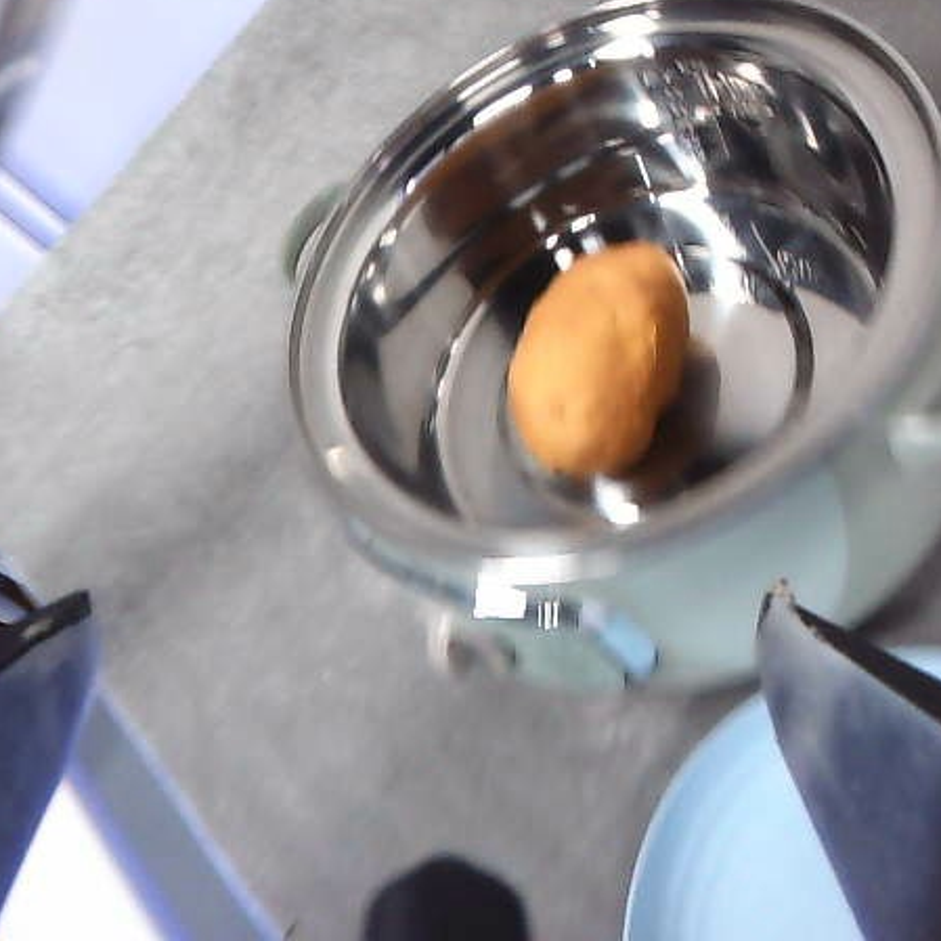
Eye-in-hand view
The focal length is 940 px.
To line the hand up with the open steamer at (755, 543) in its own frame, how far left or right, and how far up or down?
Right by 9.3 centimeters and down by 5.5 centimeters
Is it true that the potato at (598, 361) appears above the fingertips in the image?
Yes
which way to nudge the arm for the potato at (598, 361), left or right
Right
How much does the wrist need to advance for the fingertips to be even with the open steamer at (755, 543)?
12.6 centimeters
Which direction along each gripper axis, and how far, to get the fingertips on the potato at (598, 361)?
Right by 6.1 centimeters, down by 2.6 centimeters and forward by 21.1 centimeters
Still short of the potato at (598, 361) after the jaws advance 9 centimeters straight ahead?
Yes
